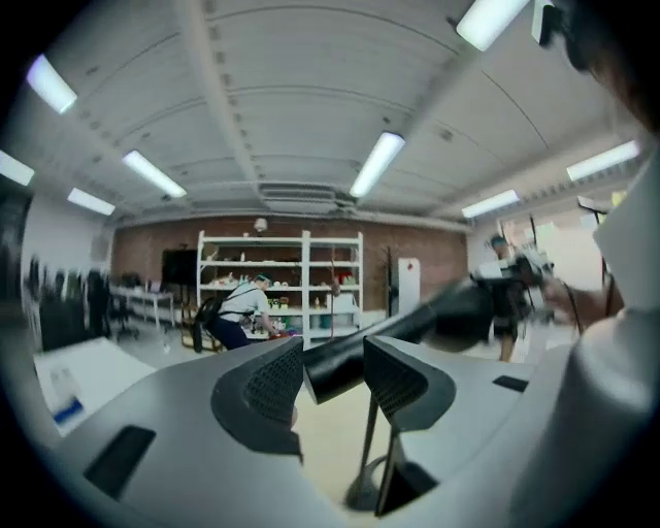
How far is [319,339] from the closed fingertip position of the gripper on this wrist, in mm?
2808

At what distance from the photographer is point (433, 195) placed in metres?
2.630

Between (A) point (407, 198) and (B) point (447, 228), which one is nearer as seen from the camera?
(A) point (407, 198)

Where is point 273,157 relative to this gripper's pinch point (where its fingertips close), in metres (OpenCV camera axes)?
(-0.798, -1.545, 1.733)

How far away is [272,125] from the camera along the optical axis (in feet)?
4.298

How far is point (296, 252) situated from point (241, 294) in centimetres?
181.6

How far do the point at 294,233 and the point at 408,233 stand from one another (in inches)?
107.76

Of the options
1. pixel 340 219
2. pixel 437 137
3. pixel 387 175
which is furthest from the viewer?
pixel 340 219

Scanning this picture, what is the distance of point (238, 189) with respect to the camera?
2551mm

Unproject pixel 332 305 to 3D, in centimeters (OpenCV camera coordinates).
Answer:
(3.4, 64.0, 229.4)

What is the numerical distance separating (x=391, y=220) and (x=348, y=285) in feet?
5.798

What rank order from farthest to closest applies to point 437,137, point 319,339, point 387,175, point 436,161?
1. point 319,339
2. point 387,175
3. point 436,161
4. point 437,137

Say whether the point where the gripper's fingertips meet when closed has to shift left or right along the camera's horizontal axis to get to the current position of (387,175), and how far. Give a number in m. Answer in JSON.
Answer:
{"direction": "right", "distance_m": 0.909}

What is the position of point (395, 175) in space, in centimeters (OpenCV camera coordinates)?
(104.8, -141.9, 218.8)

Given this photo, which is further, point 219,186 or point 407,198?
point 407,198

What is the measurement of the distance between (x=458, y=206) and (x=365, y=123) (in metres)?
2.959

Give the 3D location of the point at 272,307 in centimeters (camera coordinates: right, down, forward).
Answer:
(-103.9, 79.9, 263.9)

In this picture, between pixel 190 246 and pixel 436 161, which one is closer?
pixel 436 161

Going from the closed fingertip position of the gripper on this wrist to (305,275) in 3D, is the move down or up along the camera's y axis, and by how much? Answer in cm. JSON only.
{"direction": "down", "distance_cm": 14.6}

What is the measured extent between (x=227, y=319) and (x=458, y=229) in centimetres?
509.1

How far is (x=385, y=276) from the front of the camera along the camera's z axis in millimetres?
3421

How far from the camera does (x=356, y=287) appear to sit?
2.627m

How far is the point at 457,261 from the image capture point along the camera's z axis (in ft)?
12.354

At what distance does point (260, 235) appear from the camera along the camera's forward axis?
2764 mm

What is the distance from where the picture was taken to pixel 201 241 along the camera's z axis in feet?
7.517

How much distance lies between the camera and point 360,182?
6.144ft

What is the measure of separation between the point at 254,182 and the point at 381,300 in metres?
3.392
